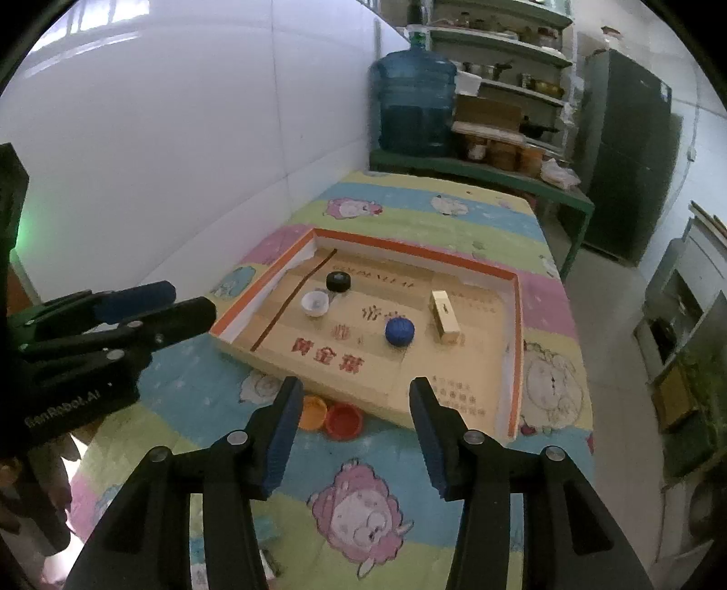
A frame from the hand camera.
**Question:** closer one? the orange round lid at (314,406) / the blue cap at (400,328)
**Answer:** The orange round lid.

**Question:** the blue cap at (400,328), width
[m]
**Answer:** Around 0.030 metres.

